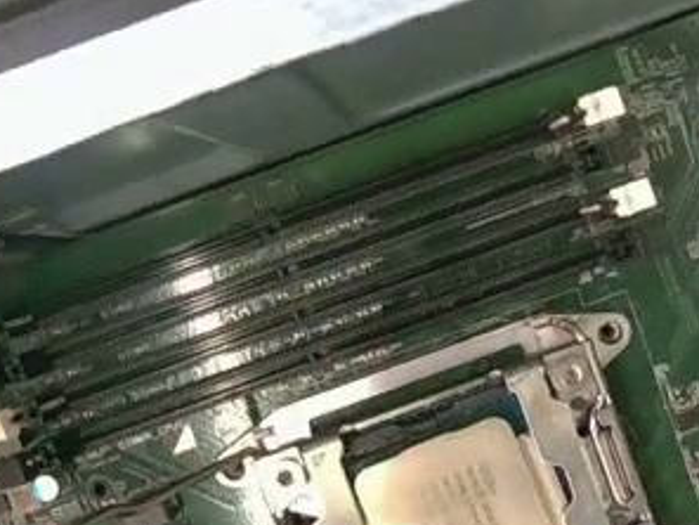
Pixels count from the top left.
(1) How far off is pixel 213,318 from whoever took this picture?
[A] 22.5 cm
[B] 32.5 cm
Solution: [A] 22.5 cm
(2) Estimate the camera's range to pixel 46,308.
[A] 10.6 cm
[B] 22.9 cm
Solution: [B] 22.9 cm
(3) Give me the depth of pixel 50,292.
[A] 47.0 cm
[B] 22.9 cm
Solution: [B] 22.9 cm
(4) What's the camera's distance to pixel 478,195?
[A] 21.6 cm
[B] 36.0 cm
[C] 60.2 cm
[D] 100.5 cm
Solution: [A] 21.6 cm
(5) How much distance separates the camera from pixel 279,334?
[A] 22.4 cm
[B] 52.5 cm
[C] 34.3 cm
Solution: [A] 22.4 cm
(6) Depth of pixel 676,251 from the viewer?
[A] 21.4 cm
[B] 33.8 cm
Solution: [A] 21.4 cm
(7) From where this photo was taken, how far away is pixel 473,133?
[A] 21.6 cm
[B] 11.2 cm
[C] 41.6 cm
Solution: [A] 21.6 cm
